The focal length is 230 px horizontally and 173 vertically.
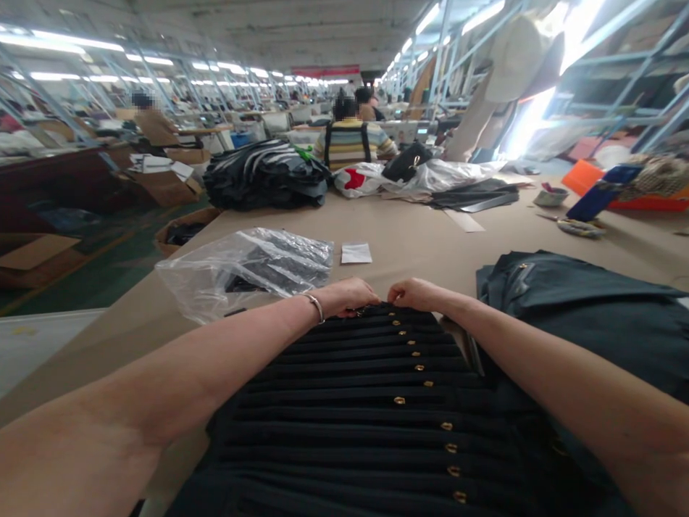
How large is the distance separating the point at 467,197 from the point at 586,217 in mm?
355

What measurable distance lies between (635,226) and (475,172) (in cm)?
53.2

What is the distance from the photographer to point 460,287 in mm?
475

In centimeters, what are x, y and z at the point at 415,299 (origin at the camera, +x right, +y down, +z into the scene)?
(10.8, 8.4, 33.9)

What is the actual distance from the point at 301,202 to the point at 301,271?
0.505 m

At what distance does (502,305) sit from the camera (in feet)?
1.204

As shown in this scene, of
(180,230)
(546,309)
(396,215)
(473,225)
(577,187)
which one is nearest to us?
(546,309)

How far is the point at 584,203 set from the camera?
2.170ft

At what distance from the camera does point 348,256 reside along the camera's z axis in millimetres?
581

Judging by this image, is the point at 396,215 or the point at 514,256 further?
the point at 396,215

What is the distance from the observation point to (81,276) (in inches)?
80.69

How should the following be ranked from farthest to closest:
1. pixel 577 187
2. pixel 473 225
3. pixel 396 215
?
pixel 577 187, pixel 396 215, pixel 473 225

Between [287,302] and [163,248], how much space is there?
1034mm

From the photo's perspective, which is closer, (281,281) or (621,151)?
(281,281)

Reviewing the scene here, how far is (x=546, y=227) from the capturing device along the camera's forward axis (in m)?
0.657

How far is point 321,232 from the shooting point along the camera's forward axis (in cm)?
69.2

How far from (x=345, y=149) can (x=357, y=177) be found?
73.7cm

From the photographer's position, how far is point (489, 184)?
35.15 inches

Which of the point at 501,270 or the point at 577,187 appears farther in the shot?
the point at 577,187

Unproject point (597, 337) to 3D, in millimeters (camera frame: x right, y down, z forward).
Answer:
(339, 142, 286)

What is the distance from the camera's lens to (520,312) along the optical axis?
33.2cm

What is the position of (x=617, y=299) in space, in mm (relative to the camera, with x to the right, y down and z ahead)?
(402, 81, 315)

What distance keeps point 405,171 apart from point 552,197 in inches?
20.34
